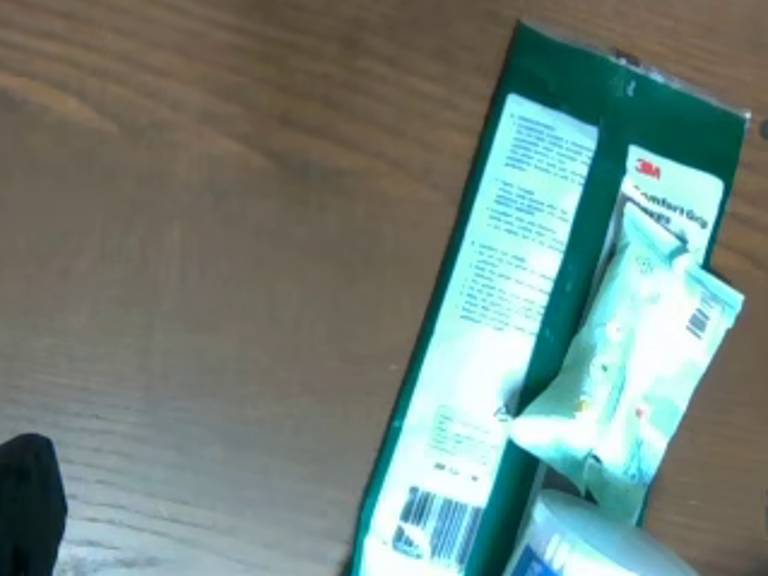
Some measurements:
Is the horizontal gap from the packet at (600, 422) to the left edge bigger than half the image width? Yes.
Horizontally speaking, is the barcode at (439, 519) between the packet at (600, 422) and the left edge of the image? Yes.
